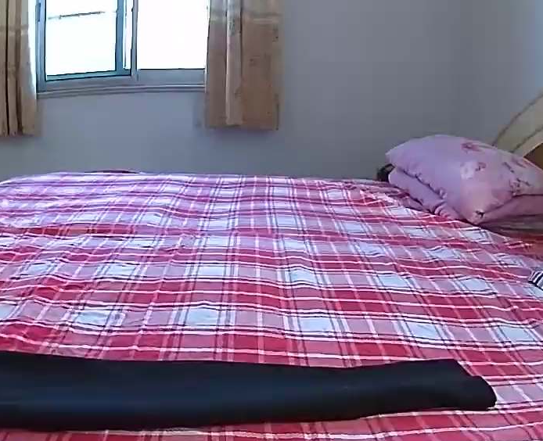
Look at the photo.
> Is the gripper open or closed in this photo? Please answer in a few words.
No gripper is visible.
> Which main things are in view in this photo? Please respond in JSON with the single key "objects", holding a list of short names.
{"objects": ["bed", "plaid bedspread", "pink pillow", "long black fabric item", "window", "curtains", "wall"]}
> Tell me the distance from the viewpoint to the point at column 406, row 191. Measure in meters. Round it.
1.6 meters
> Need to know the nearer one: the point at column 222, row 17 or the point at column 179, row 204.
the point at column 179, row 204
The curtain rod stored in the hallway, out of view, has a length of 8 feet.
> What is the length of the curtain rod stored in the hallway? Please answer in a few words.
8 feet
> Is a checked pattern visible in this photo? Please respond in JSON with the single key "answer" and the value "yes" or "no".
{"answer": "yes"}
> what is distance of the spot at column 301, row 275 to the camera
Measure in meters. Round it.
0.8 meters
